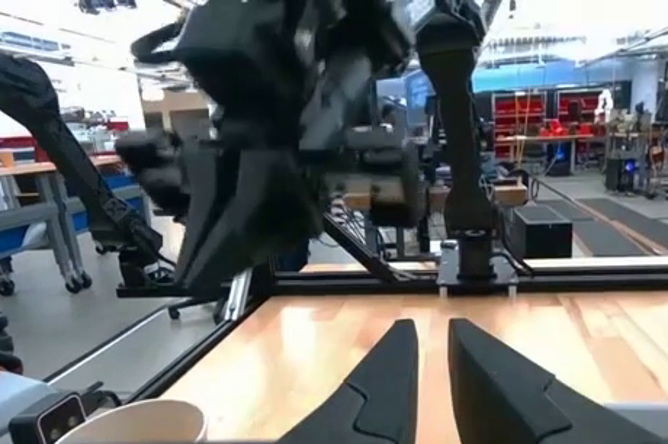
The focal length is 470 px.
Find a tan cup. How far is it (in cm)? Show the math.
Position in the image: (151, 421)
Edge pixels: (82, 424), (205, 419)
Apparent size = √((205 - 82)² + (424 - 419)²) = 123 px
Real size ≈ 7.1 cm
Depth = focal length · real size / apparent size = 470 · 7.1 / 123 = 27.1 cm
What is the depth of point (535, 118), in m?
5.077
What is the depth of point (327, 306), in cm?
74.8
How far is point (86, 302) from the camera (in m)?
3.605
